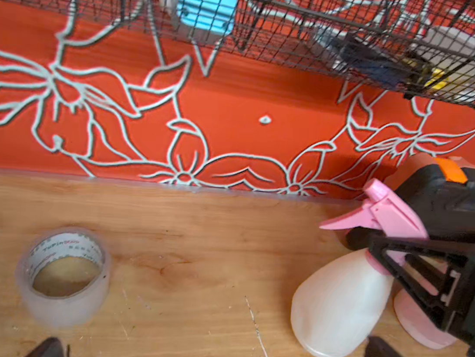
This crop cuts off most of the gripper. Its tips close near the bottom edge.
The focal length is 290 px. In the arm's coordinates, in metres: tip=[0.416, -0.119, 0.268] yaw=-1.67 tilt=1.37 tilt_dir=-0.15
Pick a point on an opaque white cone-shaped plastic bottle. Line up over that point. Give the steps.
Opaque white cone-shaped plastic bottle: at (340, 298)
Going straight down, the gripper lands: below the picture
Error right in the picture ≈ 0.175 m
Error up in the picture ≈ 0.131 m
Picture right, in the arm's axes = (cos(yaw), sin(yaw)) = (cos(-1.67), sin(-1.67)) = (-0.099, -0.995)
Picture up, in the arm's axes = (-sin(yaw), cos(yaw)) = (0.995, -0.099)
Move = error right * picture right + error up * picture up = 0.175 * (-0.099, -0.995) + 0.131 * (0.995, -0.099) = (0.113, -0.187) m
Goal = tip + move = (0.416, -0.119) + (0.113, -0.187) = (0.529, -0.306) m
Distance to move = sqrt(0.113^2 + (-0.187)^2) = 0.218 m
Already lined up (within 0.02 m)? 0.218 >= 0.02, so no
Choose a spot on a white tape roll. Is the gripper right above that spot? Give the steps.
White tape roll: at (65, 311)
Going straight down, the gripper lands: below the picture
Error right in the picture ≈ -0.106 m
Error up in the picture ≈ 0.117 m
Picture right, in the arm's axes = (cos(yaw), sin(yaw)) = (cos(-1.67), sin(-1.67)) = (-0.099, -0.995)
Picture up, in the arm's axes = (-sin(yaw), cos(yaw)) = (0.995, -0.099)
Move = error right * picture right + error up * picture up = -0.106 * (-0.099, -0.995) + 0.117 * (0.995, -0.099) = (0.127, 0.094) m
Goal = tip + move = (0.416, -0.119) + (0.127, 0.094) = (0.543, -0.025) m
Distance to move = sqrt(0.127^2 + 0.094^2) = 0.158 m
Lined up (within 0.02 m)? 0.158 >= 0.02, so no
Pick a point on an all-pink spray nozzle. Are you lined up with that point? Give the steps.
All-pink spray nozzle: at (384, 213)
Going straight down, the gripper lands: below the picture
Error right in the picture ≈ 0.166 m
Error up in the picture ≈ 0.147 m
Picture right, in the arm's axes = (cos(yaw), sin(yaw)) = (cos(-1.67), sin(-1.67)) = (-0.099, -0.995)
Picture up, in the arm's axes = (-sin(yaw), cos(yaw)) = (0.995, -0.099)
Move = error right * picture right + error up * picture up = 0.166 * (-0.099, -0.995) + 0.147 * (0.995, -0.099) = (0.130, -0.180) m
Goal = tip + move = (0.416, -0.119) + (0.130, -0.180) = (0.546, -0.299) m
Distance to move = sqrt(0.130^2 + (-0.180)^2) = 0.222 m
Lined up (within 0.02 m)? 0.222 >= 0.02, so no
